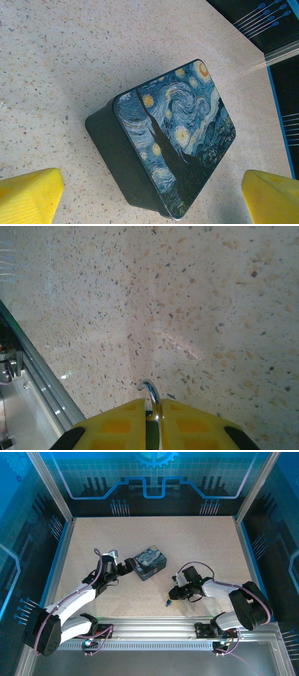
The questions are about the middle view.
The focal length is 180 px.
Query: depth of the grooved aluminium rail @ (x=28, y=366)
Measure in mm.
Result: 310 millimetres
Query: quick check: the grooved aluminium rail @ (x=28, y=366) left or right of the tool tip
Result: left
